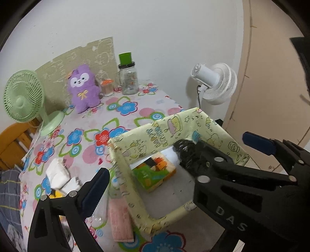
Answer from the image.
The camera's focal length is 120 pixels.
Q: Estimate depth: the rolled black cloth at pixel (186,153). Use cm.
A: Somewhere near 23.7 centimetres.
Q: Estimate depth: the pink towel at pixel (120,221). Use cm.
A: Somewhere near 17.5 centimetres.
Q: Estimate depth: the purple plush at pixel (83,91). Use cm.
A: Somewhere near 40.3 centimetres.
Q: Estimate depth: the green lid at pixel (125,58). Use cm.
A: Somewhere near 38.9 centimetres.
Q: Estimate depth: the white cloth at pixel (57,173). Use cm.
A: Somewhere near 21.8 centimetres.
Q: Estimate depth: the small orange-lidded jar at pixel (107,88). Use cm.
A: Somewhere near 48.9 centimetres.
